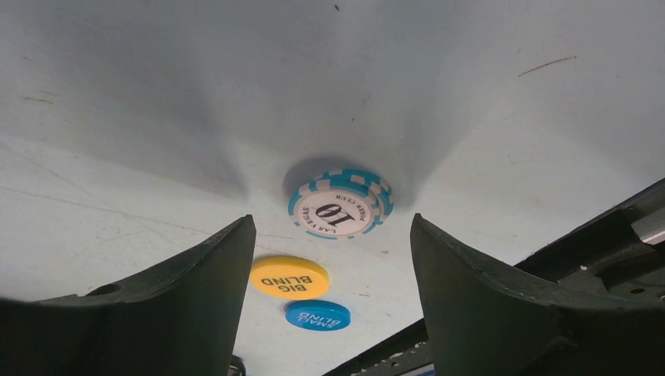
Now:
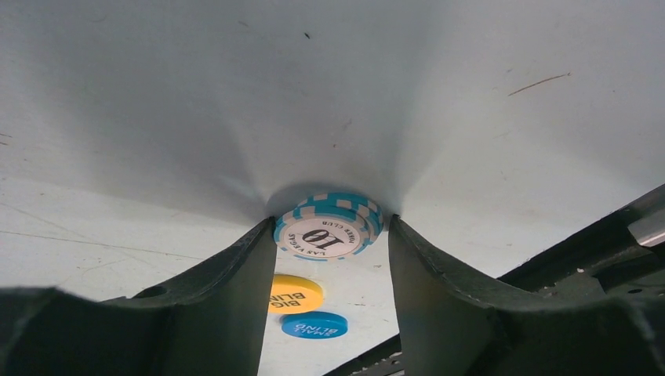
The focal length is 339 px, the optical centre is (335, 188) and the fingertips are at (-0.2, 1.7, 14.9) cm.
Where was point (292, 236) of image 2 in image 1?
[305, 210]
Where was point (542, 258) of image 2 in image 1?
[545, 252]
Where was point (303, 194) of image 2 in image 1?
[320, 168]
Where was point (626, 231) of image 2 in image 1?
[629, 229]
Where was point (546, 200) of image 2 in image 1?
[550, 189]
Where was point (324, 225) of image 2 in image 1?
[337, 199]
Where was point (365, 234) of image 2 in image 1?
[375, 211]
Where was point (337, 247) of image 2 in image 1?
[348, 224]
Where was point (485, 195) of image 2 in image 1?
[492, 180]
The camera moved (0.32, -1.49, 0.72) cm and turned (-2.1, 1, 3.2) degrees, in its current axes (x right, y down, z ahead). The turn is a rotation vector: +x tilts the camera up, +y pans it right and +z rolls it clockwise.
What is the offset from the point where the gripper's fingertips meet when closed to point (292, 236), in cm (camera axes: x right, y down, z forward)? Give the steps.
Same point in image 1: (305, 210)
Lens distortion: small
With the camera's turn undone = (305, 210) rotated by (2.1, -1, -3.2) degrees = (300, 199)
Shift in y = 199 - 236 = -37 px
Pixels from centre = 199 - 188 = 11 px
Depth = (focal length * move down - pixels from centre * move ahead) / shift = (339 * (-1.49) - 11 * 0.72) / (-37) = (-505.11 - 7.92) / (-37) = -513.03 / (-37) = 13.9 cm
Right of the camera = (x - centre x) * depth / focal length = (292 - 335) * 13.9 / 339 = -1.8 cm
Down from the camera = (y - centre y) * depth / focal length = (236 - 188) * 13.9 / 339 = 2.0 cm
From the fingertips = (right, down, depth) - fingertips = (-1.8, 2.0, 13.9) - (-0.2, 1.7, 14.9) = (-1.6, 0.3, -1.0) cm
Between the fingers? yes
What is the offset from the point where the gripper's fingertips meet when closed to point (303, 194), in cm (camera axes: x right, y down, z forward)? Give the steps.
Same point in image 1: (320, 168)
Lens distortion: small
With the camera's turn undone = (320, 168) rotated by (2.1, -1, -3.2) degrees = (313, 157)
Shift in y = 157 - 194 = -37 px
Pixels from centre = 157 - 188 = -31 px
Depth = (focal length * move down - pixels from centre * move ahead) / shift = (339 * (-1.49) - (-31) * 0.72) / (-37) = (-505.11 - (-22.32)) / (-37) = -482.79 / (-37) = 13.0 cm
Right of the camera = (x - centre x) * depth / focal length = (303 - 335) * 13.0 / 339 = -1.2 cm
Down from the camera = (y - centre y) * depth / focal length = (194 - 188) * 13.0 / 339 = 0.2 cm
From the fingertips = (right, down, depth) - fingertips = (-1.2, 0.2, 13.0) - (-0.2, 1.7, 14.9) = (-1.0, -1.5, -1.9) cm
Between the fingers? no
